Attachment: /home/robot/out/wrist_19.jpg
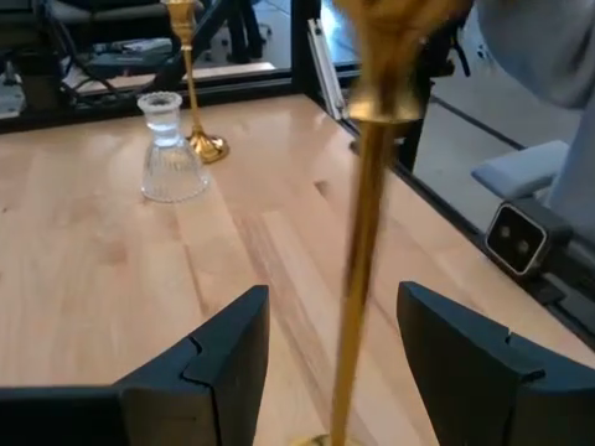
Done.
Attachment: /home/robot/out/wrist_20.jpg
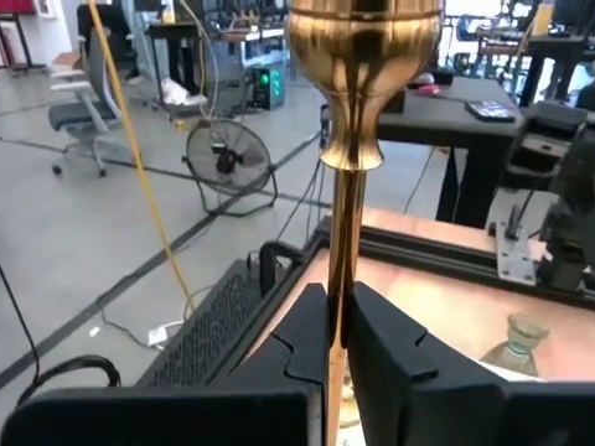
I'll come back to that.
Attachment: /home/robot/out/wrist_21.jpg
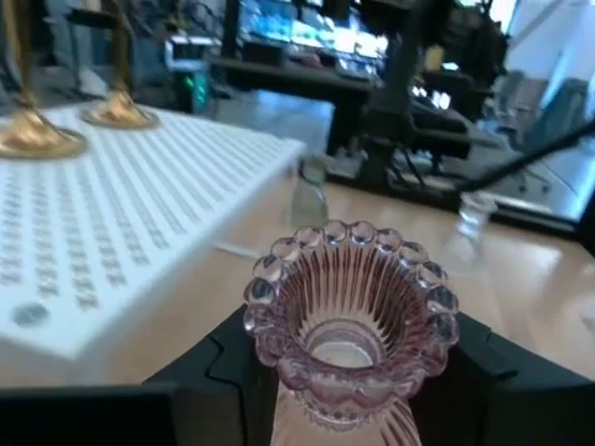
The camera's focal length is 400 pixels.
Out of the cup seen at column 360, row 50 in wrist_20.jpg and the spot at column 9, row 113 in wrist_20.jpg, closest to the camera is the cup seen at column 360, row 50 in wrist_20.jpg.
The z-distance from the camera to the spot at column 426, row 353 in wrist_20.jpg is 6.6 cm.
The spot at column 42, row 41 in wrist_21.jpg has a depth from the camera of 429.6 cm.
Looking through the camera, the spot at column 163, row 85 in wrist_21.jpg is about 450.2 cm away.
